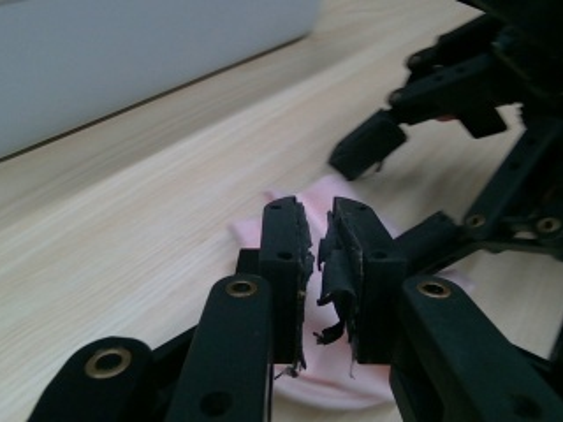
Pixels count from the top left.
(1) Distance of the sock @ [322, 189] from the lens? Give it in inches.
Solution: 8.1 inches.
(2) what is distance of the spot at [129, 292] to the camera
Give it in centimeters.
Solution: 16.2 centimeters.
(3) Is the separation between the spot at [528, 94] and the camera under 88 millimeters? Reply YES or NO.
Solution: NO.
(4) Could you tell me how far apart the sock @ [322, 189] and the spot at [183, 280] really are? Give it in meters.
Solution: 0.086 meters.
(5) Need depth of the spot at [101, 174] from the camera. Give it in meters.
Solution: 0.202 meters.
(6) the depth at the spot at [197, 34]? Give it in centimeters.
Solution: 23.8 centimeters.
